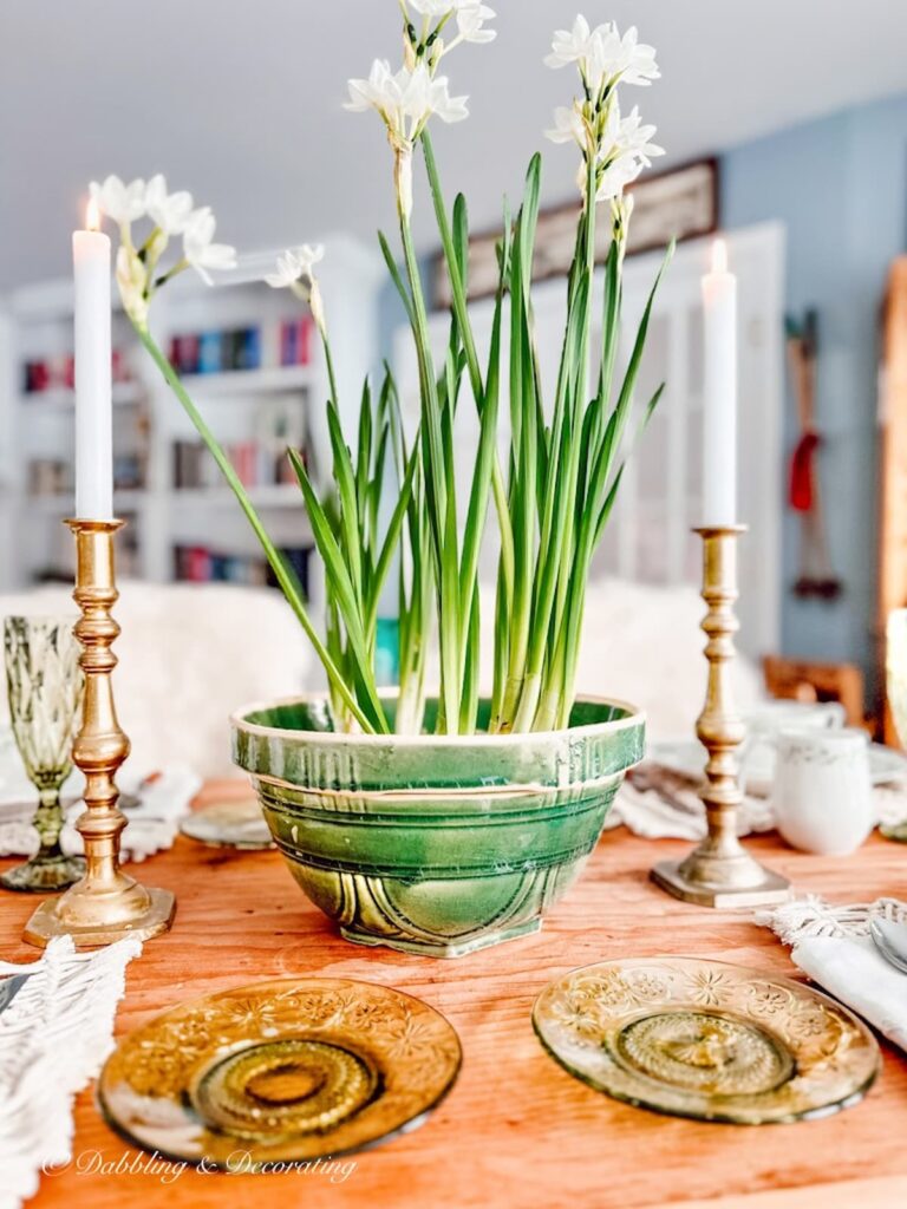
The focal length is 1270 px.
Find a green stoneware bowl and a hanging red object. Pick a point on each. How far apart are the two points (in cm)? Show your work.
Green stoneware bowl: pixel (436, 817), depth ≈ 71.0 cm
Hanging red object: pixel (803, 472), depth ≈ 304.1 cm
Gap in the image plane ≈ 95.3 cm
Depth gap = 304.1 − 71.0 = 233.1 cm
Straight-line distance = √(gap in the image plane² + depth gap²) = √(95.3² + 233.1²) = 251.8 cm
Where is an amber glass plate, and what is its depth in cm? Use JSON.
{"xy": [280, 1072], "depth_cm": 60.8}
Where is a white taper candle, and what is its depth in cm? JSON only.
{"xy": [92, 372], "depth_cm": 79.7}
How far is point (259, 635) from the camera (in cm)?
188.4
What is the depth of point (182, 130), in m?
3.067
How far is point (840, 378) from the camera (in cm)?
303.8
